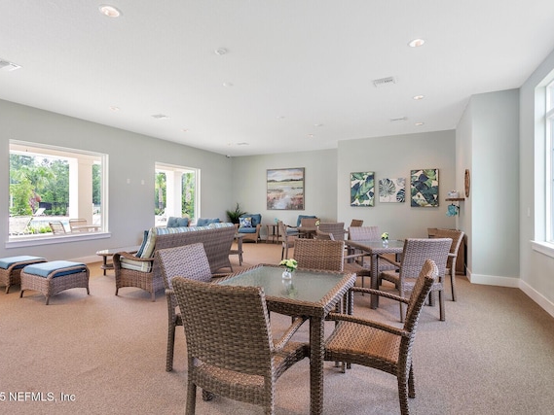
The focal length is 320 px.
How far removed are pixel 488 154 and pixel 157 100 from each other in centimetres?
516

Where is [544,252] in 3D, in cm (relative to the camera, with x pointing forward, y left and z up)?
(366, -311, -52)

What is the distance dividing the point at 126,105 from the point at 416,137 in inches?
245

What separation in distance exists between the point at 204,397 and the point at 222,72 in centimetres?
354

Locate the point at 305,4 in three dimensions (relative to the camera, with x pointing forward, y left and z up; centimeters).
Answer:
(267, -24, 170)

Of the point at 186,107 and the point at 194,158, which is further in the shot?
the point at 194,158

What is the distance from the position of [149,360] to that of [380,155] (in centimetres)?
694

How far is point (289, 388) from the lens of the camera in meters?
2.11

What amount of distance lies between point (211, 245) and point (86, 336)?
7.32ft

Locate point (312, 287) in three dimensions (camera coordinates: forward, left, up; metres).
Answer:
(2.06, -0.23, -0.52)

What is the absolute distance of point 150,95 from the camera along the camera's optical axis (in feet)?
16.0

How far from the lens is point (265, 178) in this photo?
10499mm

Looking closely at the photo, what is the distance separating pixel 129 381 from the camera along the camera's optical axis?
222 centimetres

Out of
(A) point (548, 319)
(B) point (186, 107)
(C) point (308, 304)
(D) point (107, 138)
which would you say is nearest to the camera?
(C) point (308, 304)

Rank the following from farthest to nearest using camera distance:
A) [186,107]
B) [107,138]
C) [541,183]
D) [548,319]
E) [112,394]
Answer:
[107,138]
[186,107]
[541,183]
[548,319]
[112,394]

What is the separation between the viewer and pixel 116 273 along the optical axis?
4332 millimetres

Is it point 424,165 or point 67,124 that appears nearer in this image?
point 67,124

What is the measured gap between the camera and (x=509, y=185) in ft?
15.1

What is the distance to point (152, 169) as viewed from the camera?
7.85m

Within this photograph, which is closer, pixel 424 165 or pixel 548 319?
pixel 548 319

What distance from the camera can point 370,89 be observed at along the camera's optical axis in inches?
182

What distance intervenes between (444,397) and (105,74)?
4.82 metres

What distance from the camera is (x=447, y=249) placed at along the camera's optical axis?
129 inches
